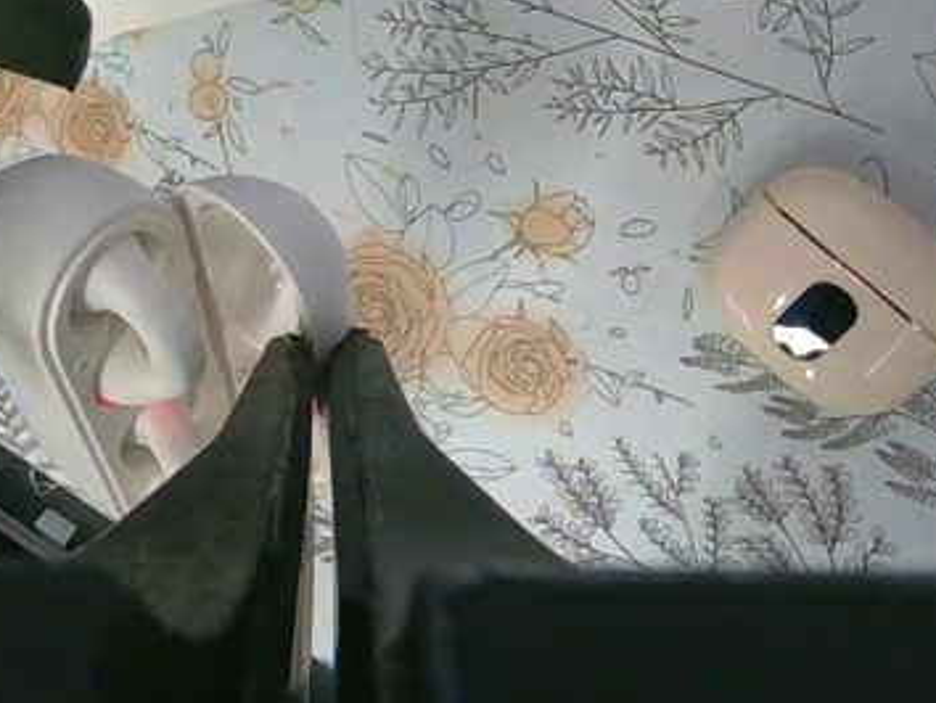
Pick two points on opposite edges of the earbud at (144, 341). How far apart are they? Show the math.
True span ~ 2.1 cm
Endpoints: (125, 239), (157, 403)
Apparent span = sqrt((157 - 125)**2 + (403 - 239)**2) = 167 px
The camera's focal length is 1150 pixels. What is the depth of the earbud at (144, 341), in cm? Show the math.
Distance = focal length * true span / apparent span = 1150 * 2.1 / 167 = 14.5 cm
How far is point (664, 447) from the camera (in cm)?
29.0
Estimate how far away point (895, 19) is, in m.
0.255
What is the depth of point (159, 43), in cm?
33.4
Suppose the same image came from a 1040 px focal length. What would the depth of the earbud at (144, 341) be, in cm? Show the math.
Distance = focal length * true span / apparent span = 1040 * 2.1 / 167 = 13.1 cm
